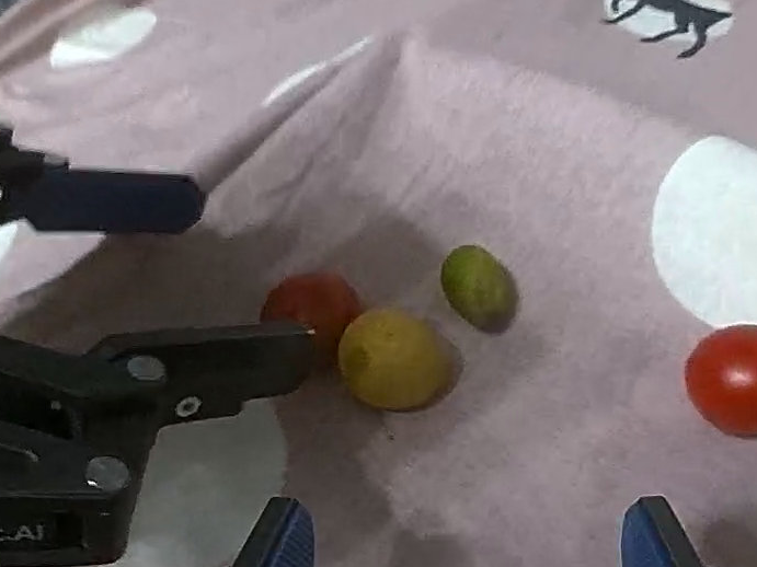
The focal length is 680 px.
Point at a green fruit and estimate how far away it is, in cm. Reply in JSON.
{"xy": [477, 286], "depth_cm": 19.5}
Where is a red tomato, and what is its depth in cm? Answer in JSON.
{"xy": [745, 374], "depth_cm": 16.2}
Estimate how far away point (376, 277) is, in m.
0.21
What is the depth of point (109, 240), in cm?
19.1
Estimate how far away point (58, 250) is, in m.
0.24
